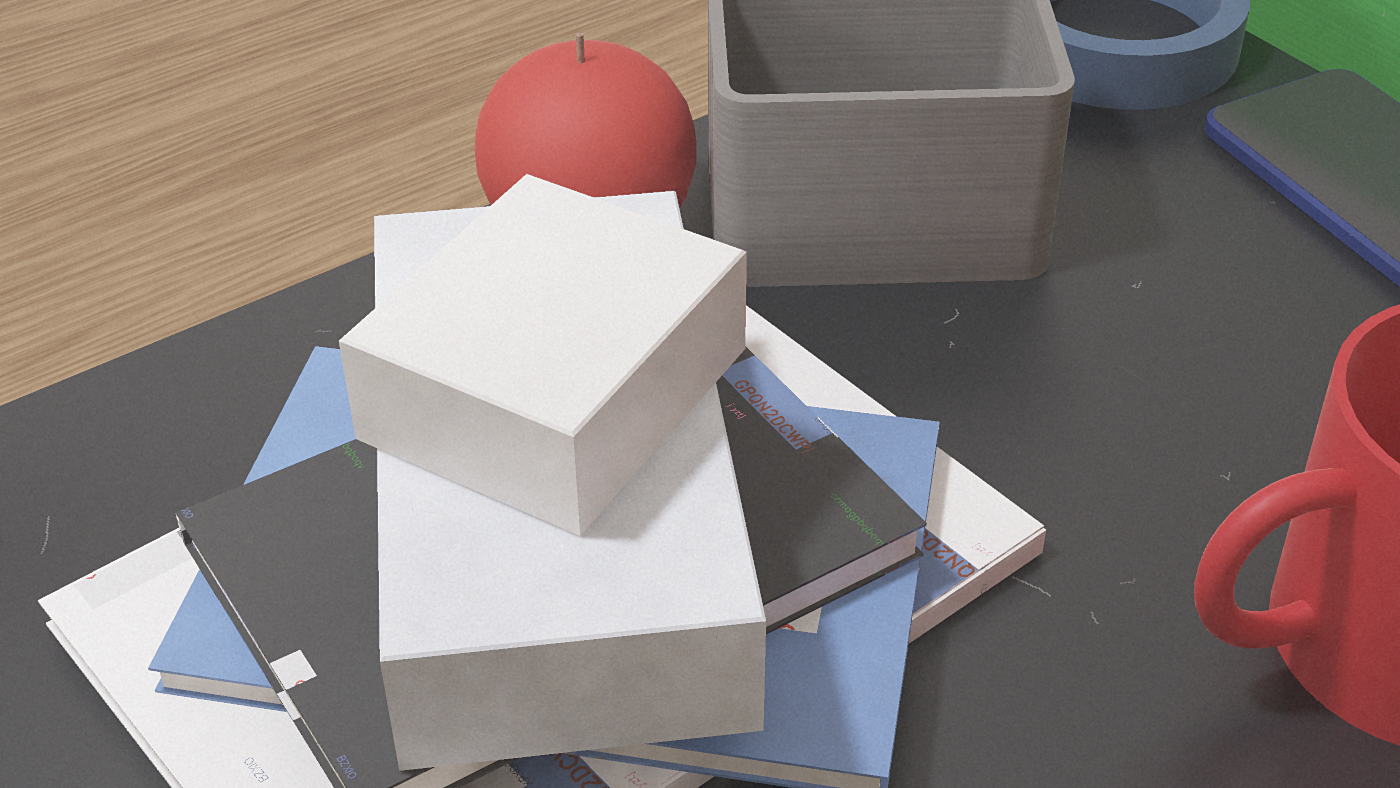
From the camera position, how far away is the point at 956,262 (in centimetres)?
65.8

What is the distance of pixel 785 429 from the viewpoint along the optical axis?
558 mm

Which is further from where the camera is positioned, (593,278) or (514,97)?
(514,97)

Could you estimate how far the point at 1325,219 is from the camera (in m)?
0.68

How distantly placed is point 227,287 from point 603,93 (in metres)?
1.57

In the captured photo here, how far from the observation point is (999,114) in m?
0.62

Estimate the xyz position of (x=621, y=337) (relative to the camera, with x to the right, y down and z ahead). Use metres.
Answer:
(-0.019, -0.014, 0.471)

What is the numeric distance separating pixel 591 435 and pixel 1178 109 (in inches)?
14.72

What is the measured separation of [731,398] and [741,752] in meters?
0.12

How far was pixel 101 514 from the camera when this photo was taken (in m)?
0.58

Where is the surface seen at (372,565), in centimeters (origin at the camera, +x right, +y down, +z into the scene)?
(-8.7, 4.6, 51.9)

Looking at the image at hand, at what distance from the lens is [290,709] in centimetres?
49.8

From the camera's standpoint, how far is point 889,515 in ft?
1.74

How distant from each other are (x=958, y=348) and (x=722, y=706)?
208mm

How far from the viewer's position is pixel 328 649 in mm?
497

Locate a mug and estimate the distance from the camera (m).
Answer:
(1330, 545), 0.500 m

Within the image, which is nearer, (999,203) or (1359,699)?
(1359,699)

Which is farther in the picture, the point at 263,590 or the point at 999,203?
the point at 999,203

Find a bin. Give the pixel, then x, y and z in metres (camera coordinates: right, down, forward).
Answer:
(886, 149), at (0.060, -0.079, 0.626)
